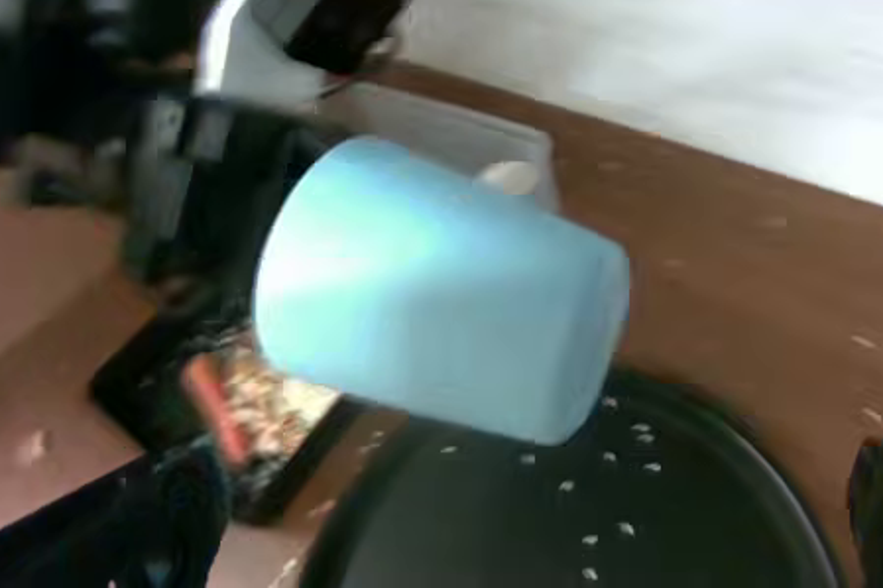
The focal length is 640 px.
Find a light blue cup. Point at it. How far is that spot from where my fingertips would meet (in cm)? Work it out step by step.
Where the fingertips would meet: at (528, 468), depth ≈ 9.5 cm
Light blue cup: at (441, 295), depth ≈ 15.4 cm
Forward = object depth - fingertip depth = 15.4 - 9.5 = 5.9 cm
Right of the fingertips ≈ -2.1 cm
Down from the fingertips ≈ -2.0 cm
Straight-line distance = √(forward² + right² + down²) = √(5.9² + (-2.1)² + (-2.0)²) = 6.6 cm
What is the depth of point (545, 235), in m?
0.17
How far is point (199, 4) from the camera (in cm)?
25.4
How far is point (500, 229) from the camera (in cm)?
16.3
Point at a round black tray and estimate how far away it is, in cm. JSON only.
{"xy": [646, 506], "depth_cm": 43.5}
